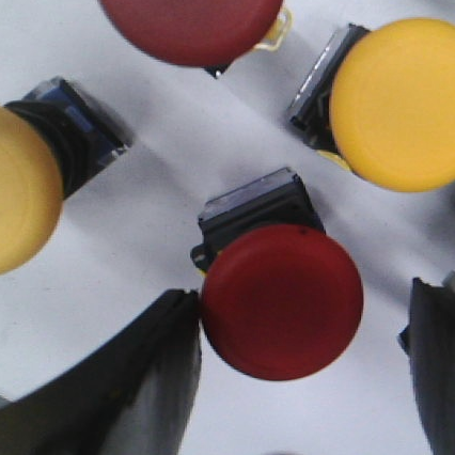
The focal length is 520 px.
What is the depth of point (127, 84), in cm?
17.6
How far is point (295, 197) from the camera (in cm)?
16.1
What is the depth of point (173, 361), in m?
0.100
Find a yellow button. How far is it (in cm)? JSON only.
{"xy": [416, 97], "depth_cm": 11.4}
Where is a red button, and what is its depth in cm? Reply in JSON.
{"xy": [283, 289], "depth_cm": 11.9}
